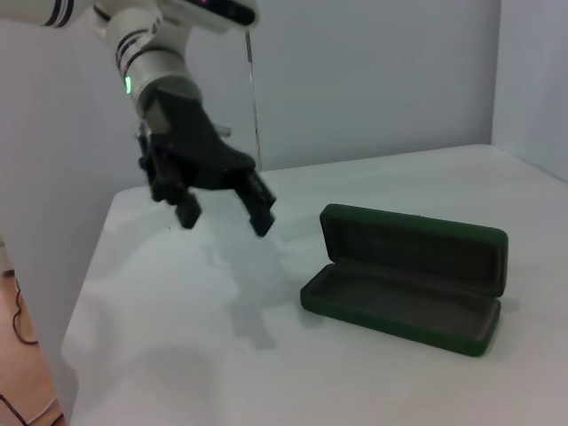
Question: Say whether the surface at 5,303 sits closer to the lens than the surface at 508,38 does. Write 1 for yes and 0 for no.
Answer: 0

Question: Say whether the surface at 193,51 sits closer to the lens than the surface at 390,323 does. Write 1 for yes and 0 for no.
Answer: 0

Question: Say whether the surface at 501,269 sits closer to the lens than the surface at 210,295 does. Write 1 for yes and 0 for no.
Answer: 1

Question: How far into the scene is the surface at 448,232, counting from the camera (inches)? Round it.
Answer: 18 inches.

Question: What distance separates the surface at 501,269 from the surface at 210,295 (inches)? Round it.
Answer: 11 inches.

